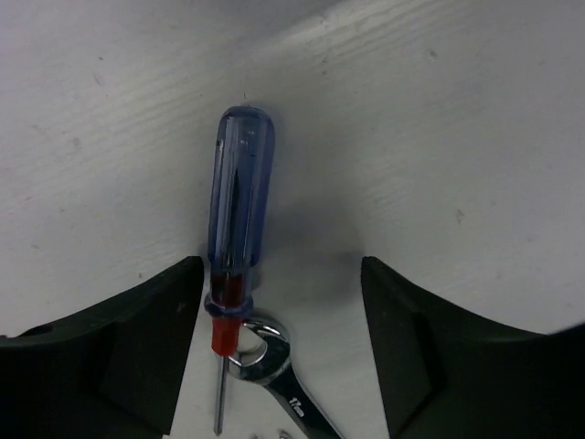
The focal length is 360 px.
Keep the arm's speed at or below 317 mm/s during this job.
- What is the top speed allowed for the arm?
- 317 mm/s
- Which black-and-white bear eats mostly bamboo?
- The giant panda
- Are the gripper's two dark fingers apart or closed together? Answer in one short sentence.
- The two fingers are apart, with a gap between them.
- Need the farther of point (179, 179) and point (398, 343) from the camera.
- point (179, 179)
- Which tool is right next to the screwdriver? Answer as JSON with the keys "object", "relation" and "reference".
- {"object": "wrench", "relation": "next to", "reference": "screwdriver"}
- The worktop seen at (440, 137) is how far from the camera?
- 0.134 m
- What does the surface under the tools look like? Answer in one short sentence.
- It is a plain, pale grey surface with a few small marks on it.
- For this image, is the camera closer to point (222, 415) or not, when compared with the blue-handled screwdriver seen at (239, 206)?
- no
